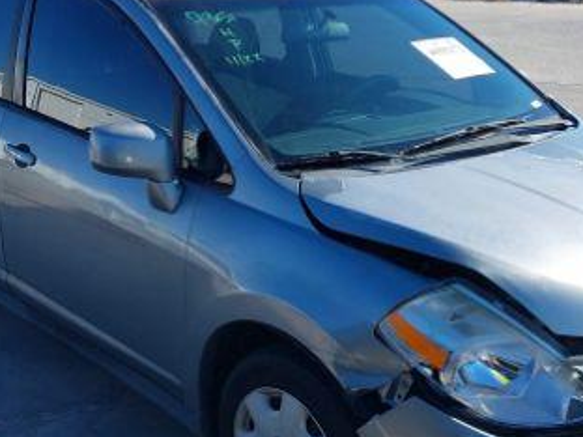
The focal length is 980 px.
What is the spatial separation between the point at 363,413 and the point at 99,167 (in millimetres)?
1213

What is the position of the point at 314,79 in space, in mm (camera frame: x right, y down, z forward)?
(85, -505, 3583)

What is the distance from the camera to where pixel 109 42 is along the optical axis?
363cm

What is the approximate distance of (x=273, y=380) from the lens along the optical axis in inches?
114

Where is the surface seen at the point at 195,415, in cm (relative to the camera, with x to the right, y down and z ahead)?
(-33, 68, 333)

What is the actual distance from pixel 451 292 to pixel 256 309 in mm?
600

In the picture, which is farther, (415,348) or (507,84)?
(507,84)

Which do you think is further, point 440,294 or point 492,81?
point 492,81

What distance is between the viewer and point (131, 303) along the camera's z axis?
349 cm

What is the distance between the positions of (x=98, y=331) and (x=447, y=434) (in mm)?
1730

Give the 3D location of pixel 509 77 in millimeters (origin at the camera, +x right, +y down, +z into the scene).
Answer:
(919, -594, 4146)

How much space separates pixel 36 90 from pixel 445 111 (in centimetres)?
163

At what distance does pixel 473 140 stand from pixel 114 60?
1.33m

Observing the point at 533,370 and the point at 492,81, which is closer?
the point at 533,370

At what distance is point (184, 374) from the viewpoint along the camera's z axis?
130 inches

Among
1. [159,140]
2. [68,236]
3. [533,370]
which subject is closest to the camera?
[533,370]

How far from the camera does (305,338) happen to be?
273cm

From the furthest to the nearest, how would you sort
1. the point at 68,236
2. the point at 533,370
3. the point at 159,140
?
the point at 68,236 > the point at 159,140 > the point at 533,370

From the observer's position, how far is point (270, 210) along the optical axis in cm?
297

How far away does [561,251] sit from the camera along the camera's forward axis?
8.90 feet

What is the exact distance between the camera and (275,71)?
11.5 feet

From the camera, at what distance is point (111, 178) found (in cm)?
350

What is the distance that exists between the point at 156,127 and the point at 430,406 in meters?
1.44
